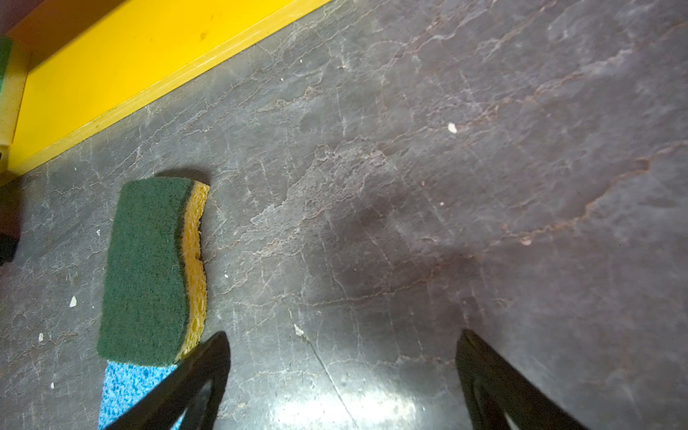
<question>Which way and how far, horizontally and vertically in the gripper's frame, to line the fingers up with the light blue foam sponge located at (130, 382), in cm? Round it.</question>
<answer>It's 13 cm left and 8 cm down in the gripper's frame.</answer>
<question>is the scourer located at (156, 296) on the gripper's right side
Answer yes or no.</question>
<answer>no</answer>
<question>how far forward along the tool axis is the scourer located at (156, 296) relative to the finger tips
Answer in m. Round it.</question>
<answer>About 0.05 m.</answer>
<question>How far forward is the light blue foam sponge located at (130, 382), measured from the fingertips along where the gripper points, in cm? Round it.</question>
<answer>Roughly 3 cm.</answer>
